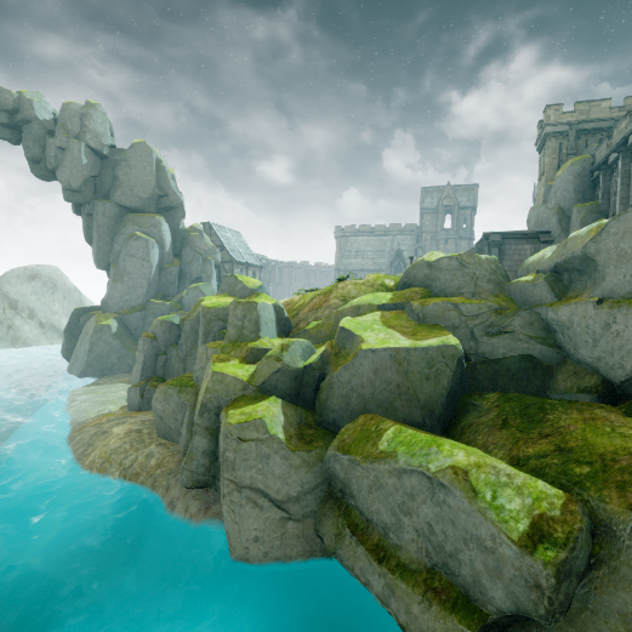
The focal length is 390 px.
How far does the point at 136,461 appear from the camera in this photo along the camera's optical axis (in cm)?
1717

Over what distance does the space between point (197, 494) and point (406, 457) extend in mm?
9068

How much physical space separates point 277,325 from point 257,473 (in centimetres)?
849

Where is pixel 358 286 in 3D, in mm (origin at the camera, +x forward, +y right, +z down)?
(19731, 2214, -1466)

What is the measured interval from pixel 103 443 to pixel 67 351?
30.2 metres

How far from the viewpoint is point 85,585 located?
14.0 meters

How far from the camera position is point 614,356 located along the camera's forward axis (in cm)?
1016

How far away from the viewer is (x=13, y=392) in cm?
4594

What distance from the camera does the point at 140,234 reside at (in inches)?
1686

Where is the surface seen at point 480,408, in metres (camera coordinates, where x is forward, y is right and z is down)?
(11.53, 5.09, 2.84)

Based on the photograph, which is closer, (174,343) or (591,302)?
(591,302)

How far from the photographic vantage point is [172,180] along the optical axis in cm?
4732

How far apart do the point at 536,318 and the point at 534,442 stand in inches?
226

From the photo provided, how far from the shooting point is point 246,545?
11.3 meters

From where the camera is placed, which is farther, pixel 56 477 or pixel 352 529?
pixel 56 477

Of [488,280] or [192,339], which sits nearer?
[488,280]

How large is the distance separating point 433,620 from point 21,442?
26451 mm

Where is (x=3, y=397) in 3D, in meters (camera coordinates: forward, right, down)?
(41.18, -31.13, 8.20)

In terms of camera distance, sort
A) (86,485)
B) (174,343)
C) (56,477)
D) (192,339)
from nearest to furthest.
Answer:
1. (86,485)
2. (56,477)
3. (192,339)
4. (174,343)

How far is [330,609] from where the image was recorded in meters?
10.8

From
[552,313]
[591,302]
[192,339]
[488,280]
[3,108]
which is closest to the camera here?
[591,302]

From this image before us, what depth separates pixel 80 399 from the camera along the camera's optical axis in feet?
95.6

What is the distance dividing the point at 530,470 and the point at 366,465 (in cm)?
382
